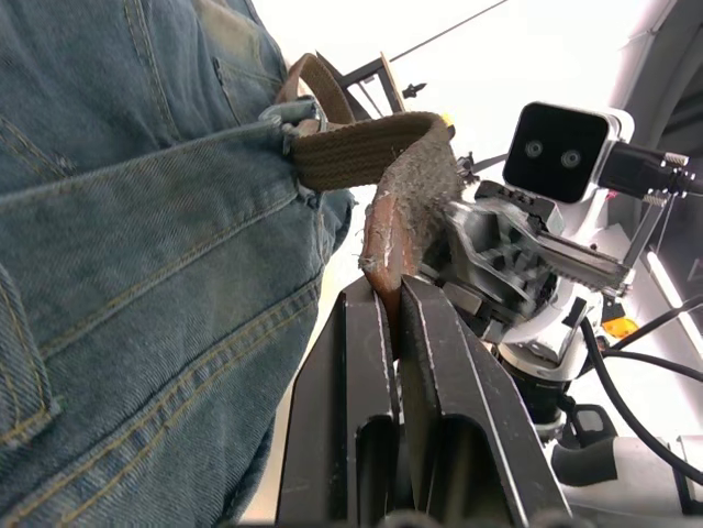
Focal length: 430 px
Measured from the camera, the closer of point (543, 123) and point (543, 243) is point (543, 243).
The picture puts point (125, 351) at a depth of 139 mm.
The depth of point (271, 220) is 226 mm.
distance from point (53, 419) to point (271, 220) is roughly 135 mm
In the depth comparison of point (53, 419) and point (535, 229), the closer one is point (53, 419).
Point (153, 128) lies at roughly 189 mm from the camera.
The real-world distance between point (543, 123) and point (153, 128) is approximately 172 mm.
